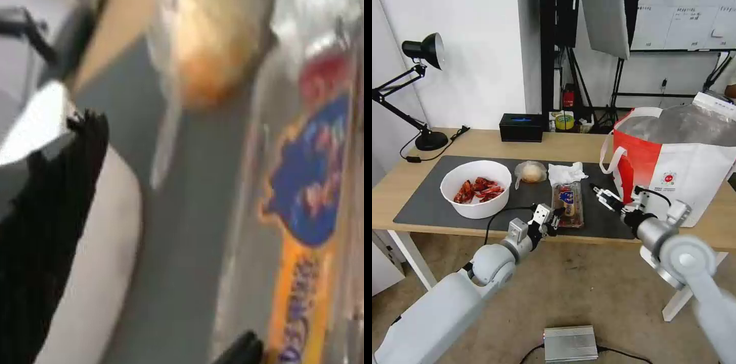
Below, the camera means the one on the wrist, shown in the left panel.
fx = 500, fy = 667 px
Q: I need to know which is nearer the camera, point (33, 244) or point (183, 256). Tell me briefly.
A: Pretty sure it's point (33, 244).
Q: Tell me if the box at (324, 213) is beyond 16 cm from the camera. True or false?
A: true
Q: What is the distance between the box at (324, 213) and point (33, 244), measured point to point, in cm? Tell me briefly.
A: The distance is about 15.1 cm.
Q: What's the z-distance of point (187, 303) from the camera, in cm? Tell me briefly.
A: It's about 34.0 cm away.
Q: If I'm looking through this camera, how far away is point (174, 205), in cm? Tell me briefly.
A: Its depth is about 40.1 cm.
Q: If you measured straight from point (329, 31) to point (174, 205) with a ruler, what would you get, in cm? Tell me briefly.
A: It comes to 17.4 cm.
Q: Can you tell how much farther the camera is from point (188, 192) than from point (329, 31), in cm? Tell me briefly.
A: Approximately 11.5 cm.
